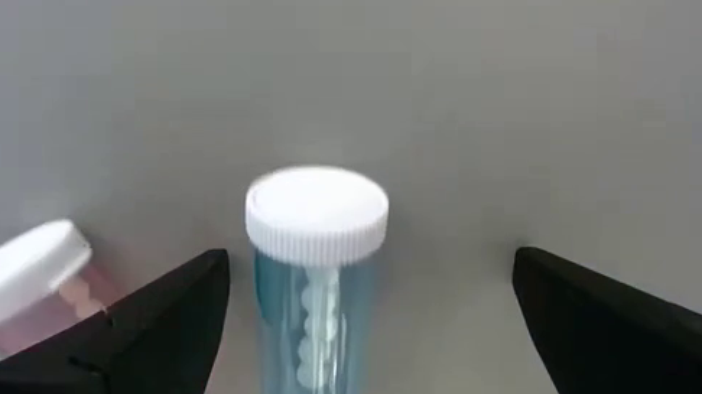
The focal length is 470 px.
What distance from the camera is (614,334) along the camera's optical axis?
76 mm

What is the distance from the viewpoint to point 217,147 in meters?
0.093

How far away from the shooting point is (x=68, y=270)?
93mm

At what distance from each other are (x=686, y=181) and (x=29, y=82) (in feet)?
0.433

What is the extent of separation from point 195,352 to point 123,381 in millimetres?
24

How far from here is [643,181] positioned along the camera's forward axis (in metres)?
0.096

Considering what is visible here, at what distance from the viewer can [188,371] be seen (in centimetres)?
8.3

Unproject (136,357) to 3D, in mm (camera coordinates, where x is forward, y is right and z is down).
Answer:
(65, -30, 23)

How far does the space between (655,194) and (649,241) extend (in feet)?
0.038

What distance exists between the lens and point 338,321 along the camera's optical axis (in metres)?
0.100

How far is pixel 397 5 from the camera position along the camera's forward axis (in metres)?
0.082

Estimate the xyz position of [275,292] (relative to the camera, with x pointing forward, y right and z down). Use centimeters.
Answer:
(9.6, -1.6, 2.0)

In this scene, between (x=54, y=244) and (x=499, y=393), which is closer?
(x=54, y=244)

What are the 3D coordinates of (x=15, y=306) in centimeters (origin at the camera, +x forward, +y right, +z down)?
(8.7, -6.4, 2.1)

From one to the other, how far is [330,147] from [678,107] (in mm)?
67

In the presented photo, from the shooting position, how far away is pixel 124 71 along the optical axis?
0.086 meters

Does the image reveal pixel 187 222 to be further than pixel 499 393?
No

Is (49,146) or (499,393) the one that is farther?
(499,393)

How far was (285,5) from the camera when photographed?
8.2 cm

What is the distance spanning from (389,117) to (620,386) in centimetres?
6.0
